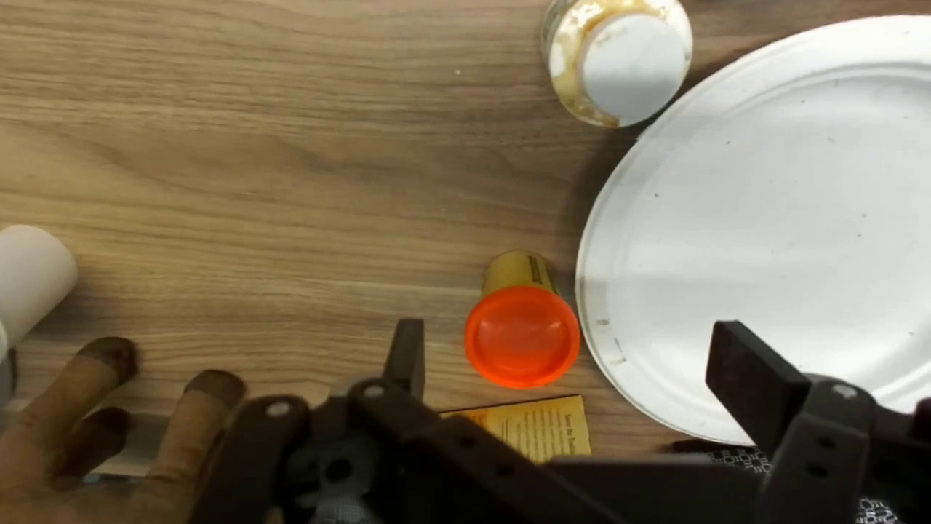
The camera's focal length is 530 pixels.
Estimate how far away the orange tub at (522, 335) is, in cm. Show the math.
True size ≈ 4.9 cm
Edge pixels: (476, 304), (579, 344)
Apparent size = √((579 − 476)² + (344 − 304)²) = 110 px
Depth = focal length × true size / apparent size = 530 × 4.9 / 110 = 23.6 cm
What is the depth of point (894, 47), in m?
0.199
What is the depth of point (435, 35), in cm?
23.0
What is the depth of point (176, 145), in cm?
26.2
